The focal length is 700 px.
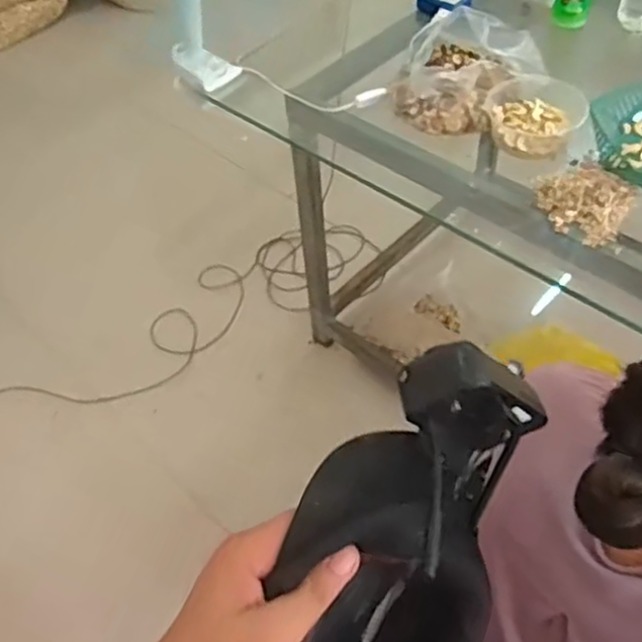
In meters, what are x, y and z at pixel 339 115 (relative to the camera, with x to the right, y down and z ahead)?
(0.030, -0.341, 1.148)

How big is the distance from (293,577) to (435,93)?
2.835 feet

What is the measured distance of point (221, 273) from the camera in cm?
181.6

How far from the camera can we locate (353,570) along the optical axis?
1.185 ft

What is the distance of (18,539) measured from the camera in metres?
1.409

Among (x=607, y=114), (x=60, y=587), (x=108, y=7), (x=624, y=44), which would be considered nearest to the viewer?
(x=607, y=114)

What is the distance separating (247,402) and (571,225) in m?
0.910

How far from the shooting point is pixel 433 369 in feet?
1.156

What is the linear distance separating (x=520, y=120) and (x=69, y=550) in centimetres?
117.1

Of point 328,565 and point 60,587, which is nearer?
point 328,565

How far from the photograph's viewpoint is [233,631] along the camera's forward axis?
33.7cm

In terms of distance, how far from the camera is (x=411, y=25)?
1.284 m

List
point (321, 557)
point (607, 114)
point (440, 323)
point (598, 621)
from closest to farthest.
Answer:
point (321, 557), point (598, 621), point (607, 114), point (440, 323)

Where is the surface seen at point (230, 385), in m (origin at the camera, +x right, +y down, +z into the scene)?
(-0.213, 0.149, 1.646)

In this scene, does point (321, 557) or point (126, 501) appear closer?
point (321, 557)

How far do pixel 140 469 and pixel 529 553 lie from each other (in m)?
1.143

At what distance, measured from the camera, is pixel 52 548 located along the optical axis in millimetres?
1418

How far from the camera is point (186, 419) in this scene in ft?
5.262

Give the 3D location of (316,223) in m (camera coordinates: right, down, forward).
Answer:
(-0.009, -0.193, 1.382)

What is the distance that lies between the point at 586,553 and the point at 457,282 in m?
1.028

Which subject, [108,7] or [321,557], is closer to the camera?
[321,557]

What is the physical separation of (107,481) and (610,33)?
1317 millimetres

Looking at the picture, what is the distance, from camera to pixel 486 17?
1.046 meters
